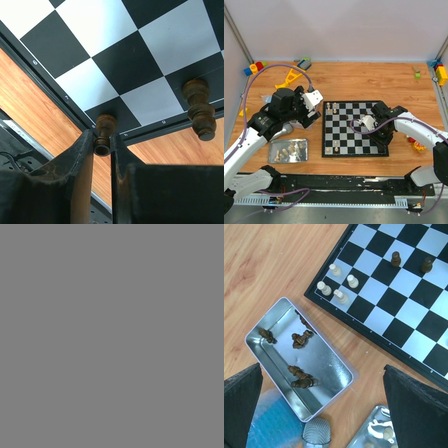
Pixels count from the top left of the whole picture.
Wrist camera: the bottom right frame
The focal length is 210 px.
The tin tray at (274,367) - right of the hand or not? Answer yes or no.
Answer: no
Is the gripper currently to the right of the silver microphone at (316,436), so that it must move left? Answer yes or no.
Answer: yes
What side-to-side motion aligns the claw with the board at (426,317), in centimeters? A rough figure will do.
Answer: From here, 15 cm to the right.
